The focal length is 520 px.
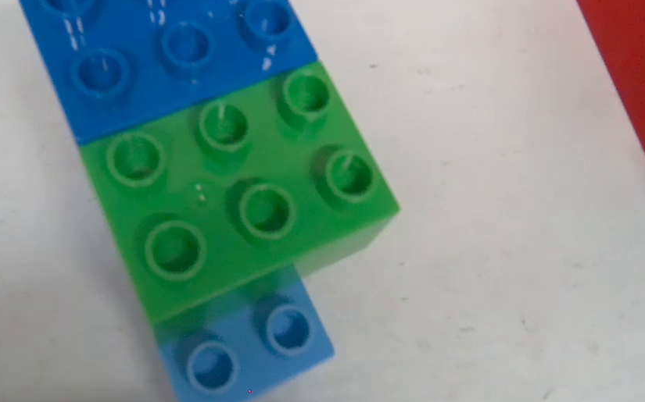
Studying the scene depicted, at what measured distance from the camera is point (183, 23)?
95 millimetres

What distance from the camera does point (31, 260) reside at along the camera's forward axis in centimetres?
11.0

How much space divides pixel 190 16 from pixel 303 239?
45 mm

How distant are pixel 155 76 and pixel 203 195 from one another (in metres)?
0.023

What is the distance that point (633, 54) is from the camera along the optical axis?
168 mm

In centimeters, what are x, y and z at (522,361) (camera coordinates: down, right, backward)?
(3.7, 4.8, -13.1)

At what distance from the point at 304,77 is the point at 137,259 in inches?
1.67

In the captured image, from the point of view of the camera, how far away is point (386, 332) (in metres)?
0.125

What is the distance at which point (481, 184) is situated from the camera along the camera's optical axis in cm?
14.8

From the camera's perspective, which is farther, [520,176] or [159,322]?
[520,176]

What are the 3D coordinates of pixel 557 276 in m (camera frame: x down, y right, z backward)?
(0.019, 0.059, -0.143)

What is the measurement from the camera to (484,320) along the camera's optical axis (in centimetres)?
13.3

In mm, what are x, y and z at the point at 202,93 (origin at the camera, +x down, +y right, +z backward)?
(-18, -22, -94)

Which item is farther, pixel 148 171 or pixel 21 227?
pixel 21 227

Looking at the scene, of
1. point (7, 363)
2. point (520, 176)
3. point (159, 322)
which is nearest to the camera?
point (159, 322)

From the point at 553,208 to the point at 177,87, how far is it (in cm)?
10.6

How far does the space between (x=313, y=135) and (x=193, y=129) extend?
0.070ft

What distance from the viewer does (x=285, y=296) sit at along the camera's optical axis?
101 mm

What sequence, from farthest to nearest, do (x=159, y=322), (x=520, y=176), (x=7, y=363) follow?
(x=520, y=176)
(x=7, y=363)
(x=159, y=322)

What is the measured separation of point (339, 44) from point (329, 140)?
63 millimetres

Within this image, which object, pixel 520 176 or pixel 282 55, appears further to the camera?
pixel 520 176

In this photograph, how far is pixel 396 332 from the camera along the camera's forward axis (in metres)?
0.126

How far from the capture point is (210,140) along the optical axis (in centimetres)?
8.7
